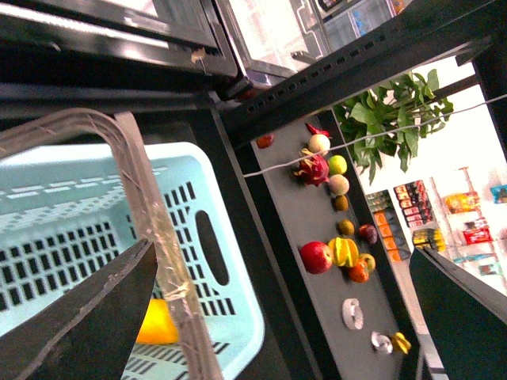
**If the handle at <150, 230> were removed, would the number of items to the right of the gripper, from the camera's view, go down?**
no

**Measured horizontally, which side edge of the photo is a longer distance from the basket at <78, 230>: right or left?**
right

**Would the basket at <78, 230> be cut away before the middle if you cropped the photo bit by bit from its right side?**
no

